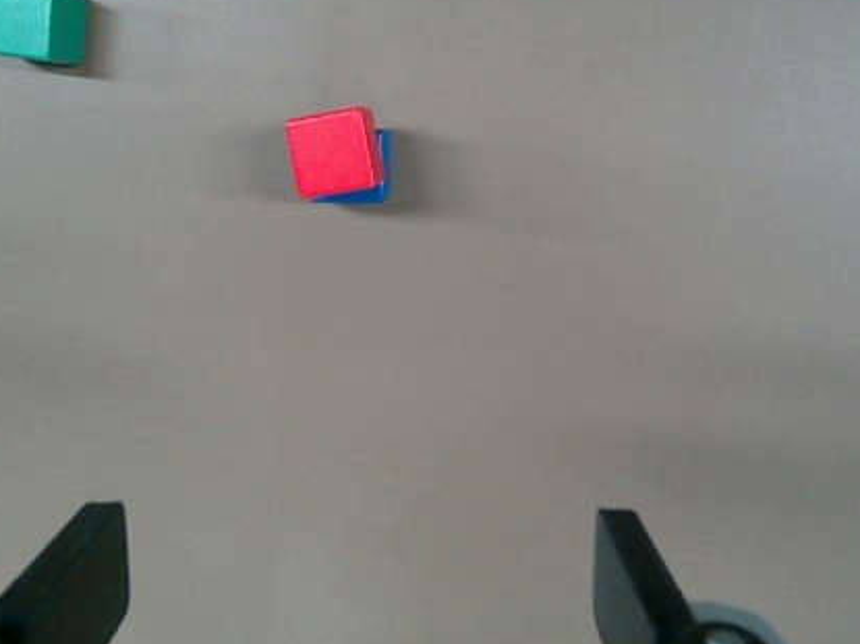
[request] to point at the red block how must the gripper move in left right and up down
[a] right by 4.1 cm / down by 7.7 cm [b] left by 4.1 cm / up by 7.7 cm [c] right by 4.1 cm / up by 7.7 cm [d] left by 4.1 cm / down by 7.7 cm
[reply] b
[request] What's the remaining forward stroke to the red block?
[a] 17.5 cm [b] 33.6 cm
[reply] b
